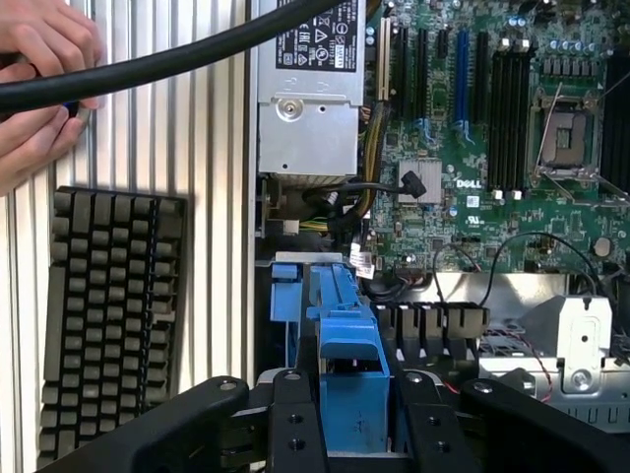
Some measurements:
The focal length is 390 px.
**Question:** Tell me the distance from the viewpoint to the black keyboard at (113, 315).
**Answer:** Somewhere near 38.0 centimetres.

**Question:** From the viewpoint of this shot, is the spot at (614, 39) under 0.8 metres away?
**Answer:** Yes

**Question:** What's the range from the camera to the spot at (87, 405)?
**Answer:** Its depth is about 38.6 centimetres.

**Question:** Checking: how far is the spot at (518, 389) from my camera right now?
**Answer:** It's about 28.1 centimetres away.

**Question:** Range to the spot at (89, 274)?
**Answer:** Its depth is about 38.0 centimetres.

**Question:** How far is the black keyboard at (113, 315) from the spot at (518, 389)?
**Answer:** Close to 36.3 centimetres.

